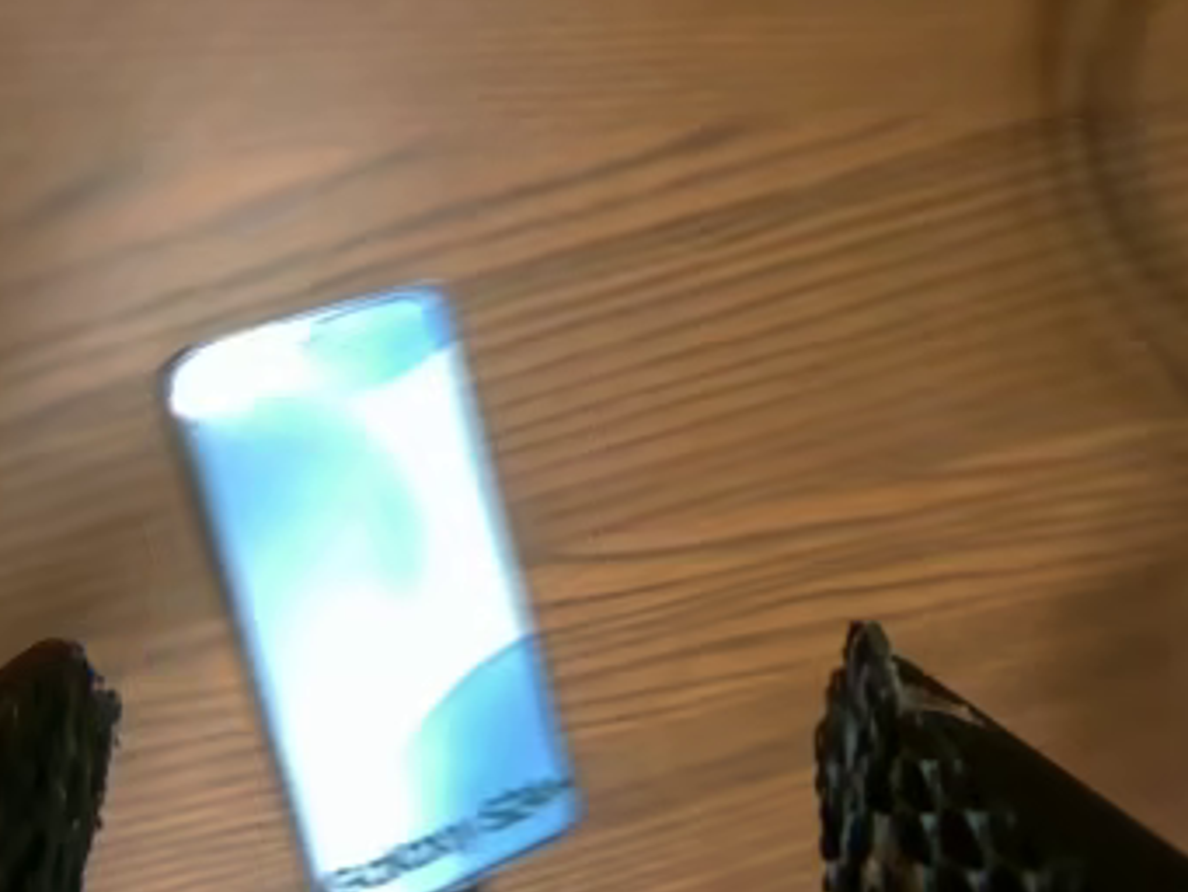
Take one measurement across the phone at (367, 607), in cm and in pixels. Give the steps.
True size: about 7.5 cm
Edges: (243, 645), (514, 563)
Apparent size = sqrt((514 - 243)^2 + (645 - 563)^2) = 283 px
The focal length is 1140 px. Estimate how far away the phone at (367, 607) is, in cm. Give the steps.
Distance = focal length * true size / apparent size = 1140 * 7.5 / 283 = 30.2 cm
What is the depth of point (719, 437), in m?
0.350
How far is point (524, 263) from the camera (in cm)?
32.9
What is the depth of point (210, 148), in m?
0.298
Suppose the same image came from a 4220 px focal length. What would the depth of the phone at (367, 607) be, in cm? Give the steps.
Distance = focal length * true size / apparent size = 4220 * 7.5 / 283 = 111.8 cm
